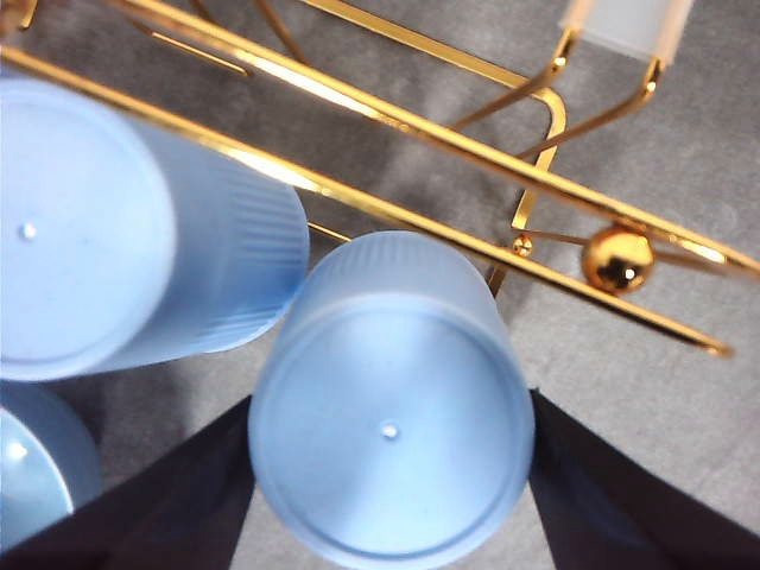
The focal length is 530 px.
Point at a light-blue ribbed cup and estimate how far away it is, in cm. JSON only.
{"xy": [392, 420], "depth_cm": 10.0}
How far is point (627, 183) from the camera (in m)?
0.231
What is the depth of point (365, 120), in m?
0.230
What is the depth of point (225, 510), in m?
0.100
